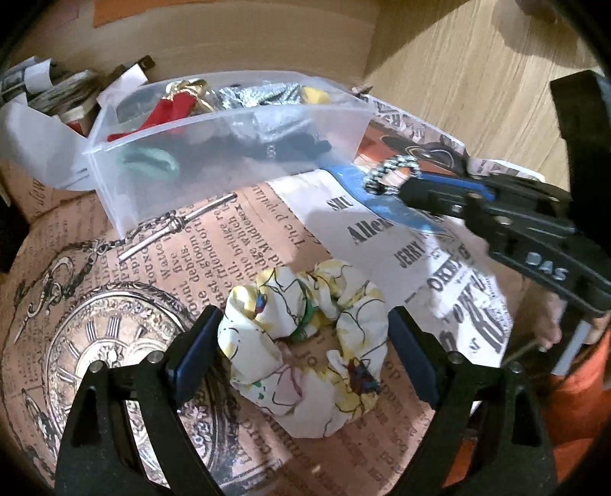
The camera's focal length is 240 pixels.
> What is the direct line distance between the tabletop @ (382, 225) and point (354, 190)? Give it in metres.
0.050 metres
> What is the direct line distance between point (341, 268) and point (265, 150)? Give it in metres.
0.113 metres
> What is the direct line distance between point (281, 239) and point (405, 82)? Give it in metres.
0.409 metres
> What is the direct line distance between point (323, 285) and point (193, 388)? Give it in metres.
0.076 metres
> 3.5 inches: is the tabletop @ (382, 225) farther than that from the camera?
Yes
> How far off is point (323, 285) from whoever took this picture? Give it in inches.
4.5 inches
